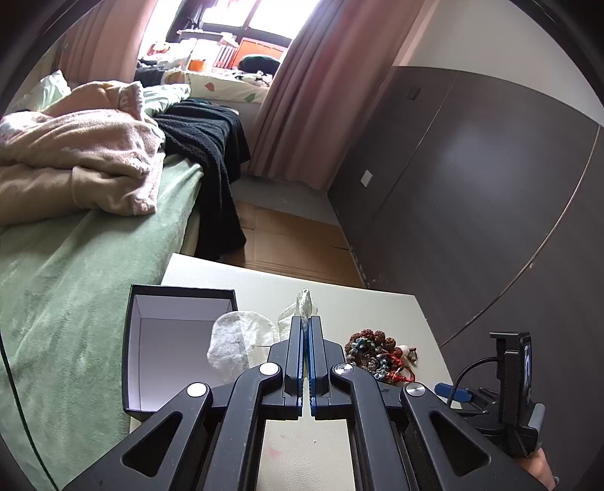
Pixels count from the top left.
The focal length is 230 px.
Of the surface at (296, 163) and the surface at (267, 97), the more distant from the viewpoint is the surface at (296, 163).
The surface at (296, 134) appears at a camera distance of 135.2 centimeters.
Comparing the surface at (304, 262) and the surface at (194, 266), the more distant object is the surface at (304, 262).
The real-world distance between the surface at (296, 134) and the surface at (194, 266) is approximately 136.1 centimeters.
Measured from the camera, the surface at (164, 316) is 20.8 centimeters away.
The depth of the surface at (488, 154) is 55.3 centimeters.
